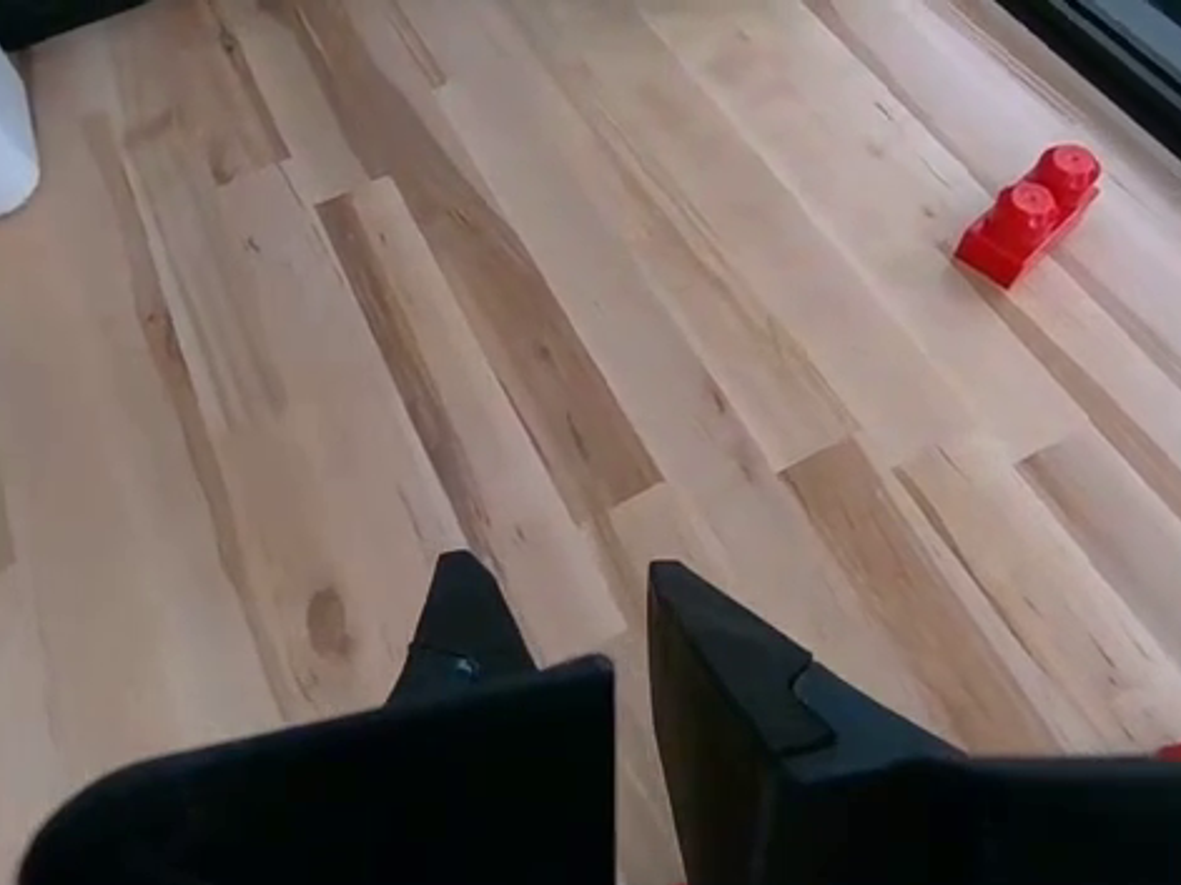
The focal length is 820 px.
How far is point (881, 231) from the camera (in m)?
0.406
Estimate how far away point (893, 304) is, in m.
0.387
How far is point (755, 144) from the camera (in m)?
0.437
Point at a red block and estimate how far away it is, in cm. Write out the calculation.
Position in the image: (1036, 211)
Edges: (1008, 188), (1056, 240)
Size in the image = √((1056 − 1008)² + (240 − 188)²) = 71 px
Actual size ≈ 3.3 cm
Distance = focal length × actual size / size in the image = 820 × 3.3 / 71 = 38.1 cm
